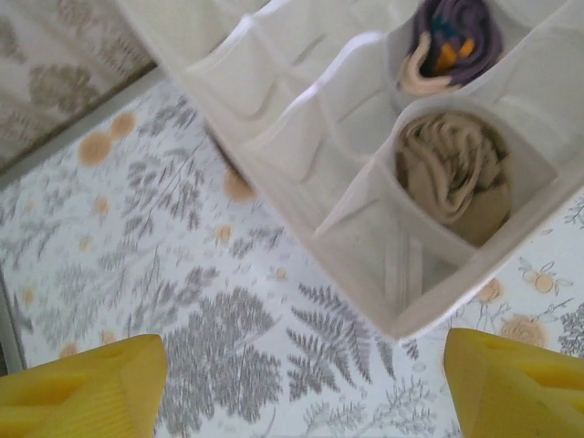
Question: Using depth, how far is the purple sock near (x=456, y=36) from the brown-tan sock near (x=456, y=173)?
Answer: It's about 3.4 in.

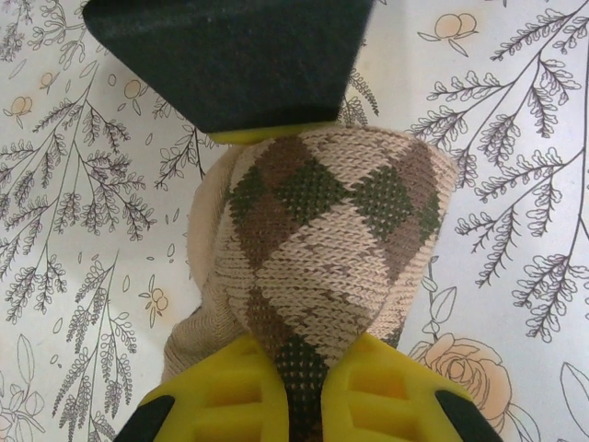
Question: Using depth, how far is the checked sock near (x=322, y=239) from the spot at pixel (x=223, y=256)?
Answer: It's about 0.9 in.

